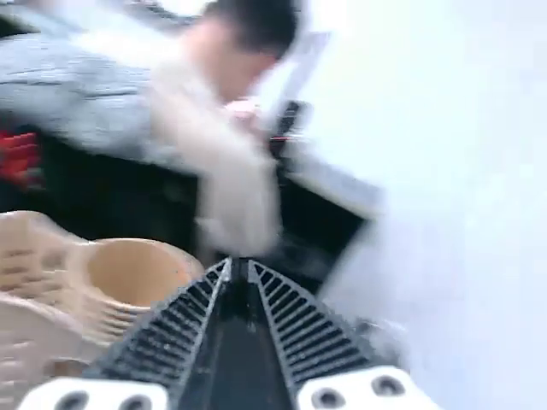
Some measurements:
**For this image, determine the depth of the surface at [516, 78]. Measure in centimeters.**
124.7cm

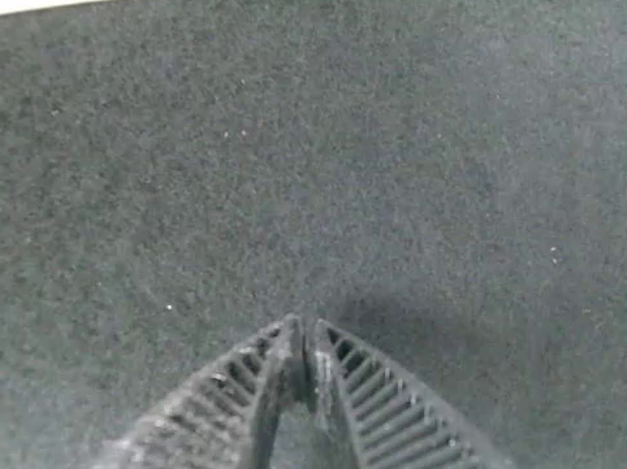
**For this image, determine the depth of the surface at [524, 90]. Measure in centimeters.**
15.1cm

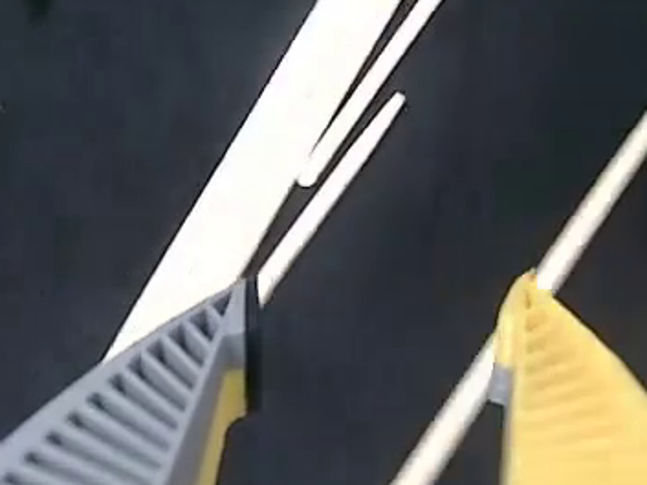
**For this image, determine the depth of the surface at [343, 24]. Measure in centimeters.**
25.7cm

